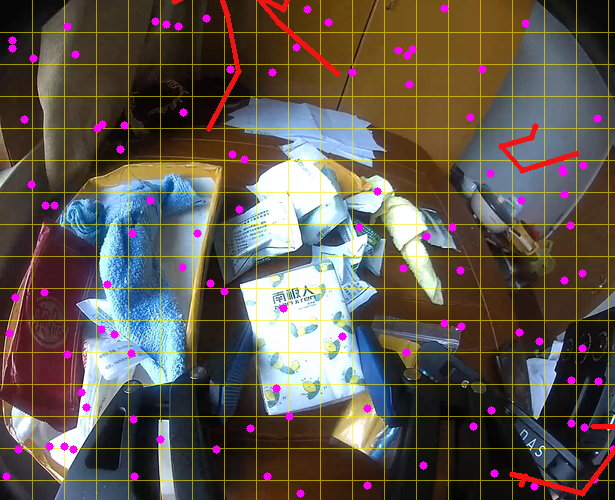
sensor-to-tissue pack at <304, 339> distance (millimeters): 114
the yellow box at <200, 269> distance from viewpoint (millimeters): 144
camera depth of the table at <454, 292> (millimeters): 261
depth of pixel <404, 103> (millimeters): 498
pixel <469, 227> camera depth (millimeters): 381
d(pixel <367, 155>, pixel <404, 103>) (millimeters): 291
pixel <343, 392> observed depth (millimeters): 102
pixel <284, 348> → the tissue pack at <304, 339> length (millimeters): 11
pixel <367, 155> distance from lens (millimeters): 417
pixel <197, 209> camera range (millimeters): 228
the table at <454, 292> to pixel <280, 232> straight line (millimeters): 232
